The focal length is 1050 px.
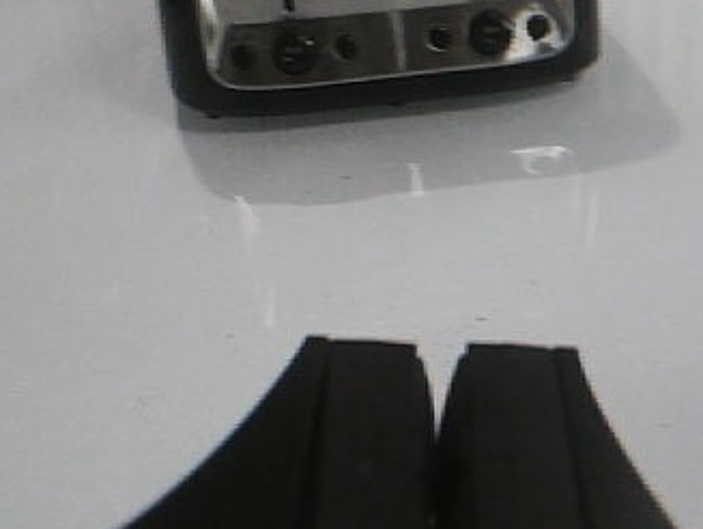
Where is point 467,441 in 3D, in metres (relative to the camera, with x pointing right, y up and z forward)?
(0.011, -0.016, 0.096)

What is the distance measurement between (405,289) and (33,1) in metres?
0.522

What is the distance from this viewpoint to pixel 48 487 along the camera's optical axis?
0.407m

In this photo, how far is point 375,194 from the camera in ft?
1.846

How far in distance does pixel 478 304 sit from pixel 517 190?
102mm

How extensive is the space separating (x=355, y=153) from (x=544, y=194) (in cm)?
11.6

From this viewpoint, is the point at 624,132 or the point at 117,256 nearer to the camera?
the point at 117,256

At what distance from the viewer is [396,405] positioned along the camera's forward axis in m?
0.103

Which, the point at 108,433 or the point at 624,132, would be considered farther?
the point at 624,132

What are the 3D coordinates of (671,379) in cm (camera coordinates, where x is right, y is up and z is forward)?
(12.8, -4.6, 41.8)

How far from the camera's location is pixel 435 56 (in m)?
0.615

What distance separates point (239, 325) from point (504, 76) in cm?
24.7

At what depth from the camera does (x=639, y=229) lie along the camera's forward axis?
1.678 ft

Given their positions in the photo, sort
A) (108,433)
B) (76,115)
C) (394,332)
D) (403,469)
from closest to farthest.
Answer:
(403,469), (108,433), (394,332), (76,115)

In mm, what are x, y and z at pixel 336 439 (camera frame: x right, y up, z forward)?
(-1, -16, 97)

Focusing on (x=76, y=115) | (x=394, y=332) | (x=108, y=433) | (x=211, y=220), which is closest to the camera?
(x=108, y=433)

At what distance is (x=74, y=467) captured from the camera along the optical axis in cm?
41.3

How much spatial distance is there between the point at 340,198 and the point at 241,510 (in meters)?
0.480

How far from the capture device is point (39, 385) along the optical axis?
0.457m

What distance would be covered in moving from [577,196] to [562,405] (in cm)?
45.3

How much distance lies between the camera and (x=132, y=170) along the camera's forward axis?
0.607 metres

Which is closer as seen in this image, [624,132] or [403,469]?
[403,469]

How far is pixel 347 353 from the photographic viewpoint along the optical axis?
0.113 m
